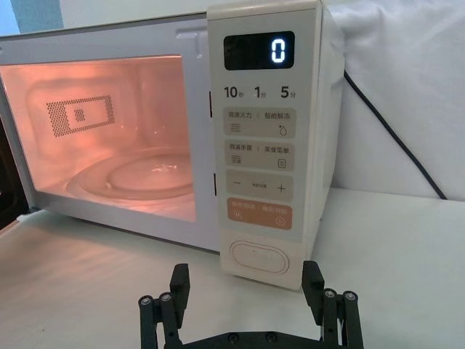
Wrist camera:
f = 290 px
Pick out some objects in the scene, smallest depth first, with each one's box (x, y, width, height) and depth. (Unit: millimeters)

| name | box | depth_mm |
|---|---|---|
| white microwave oven | [0, 0, 344, 289] | 237 |
| white cloth | [329, 0, 136, 200] | 404 |
| black power cord | [344, 70, 103, 130] | 453 |

